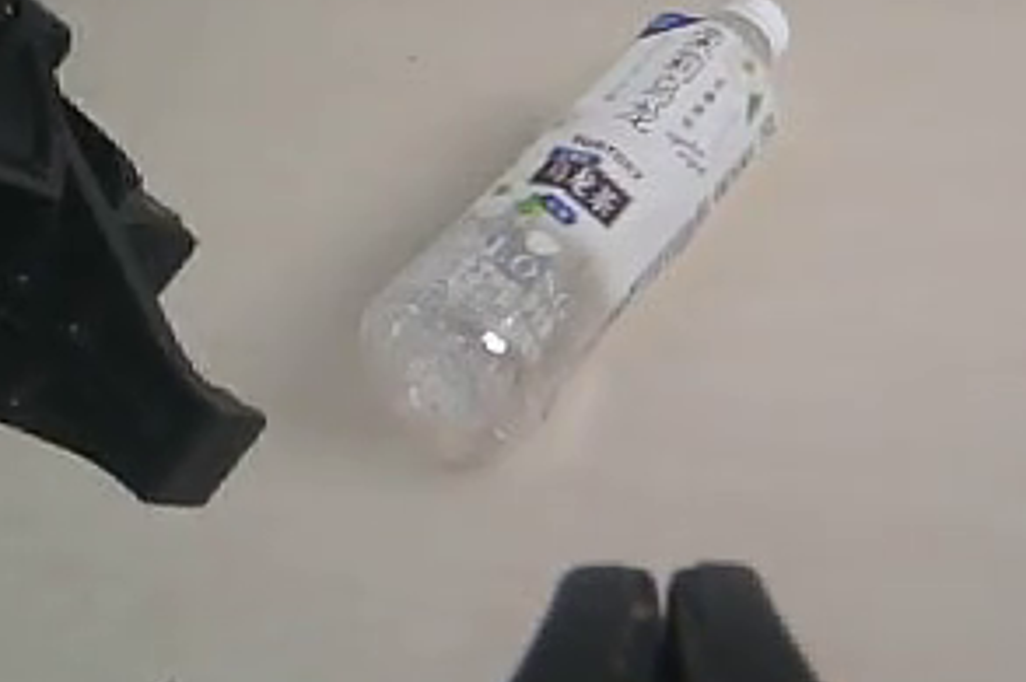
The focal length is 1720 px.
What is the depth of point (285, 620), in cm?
51.3
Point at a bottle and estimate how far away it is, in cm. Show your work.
Pixel: (474, 334)
Edges: (528, 150), (655, 275)
Span in the image = √((655 − 528)² + (275 − 150)²) = 178 px
Actual span ≈ 5.8 cm
Distance = focal length × actual span / span in the image = 1720 × 5.8 / 178 = 56.0 cm
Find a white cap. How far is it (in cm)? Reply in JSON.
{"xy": [754, 8], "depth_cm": 61.7}
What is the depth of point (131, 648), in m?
0.52
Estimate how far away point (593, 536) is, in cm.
51.5
